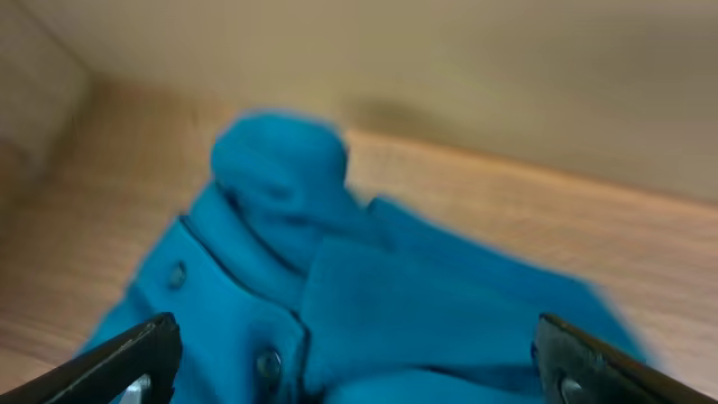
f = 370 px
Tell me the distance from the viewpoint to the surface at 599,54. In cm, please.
20.4
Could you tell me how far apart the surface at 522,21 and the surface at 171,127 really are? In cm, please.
32.5
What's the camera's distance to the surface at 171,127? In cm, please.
36.3
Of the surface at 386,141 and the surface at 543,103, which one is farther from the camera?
surface at 386,141
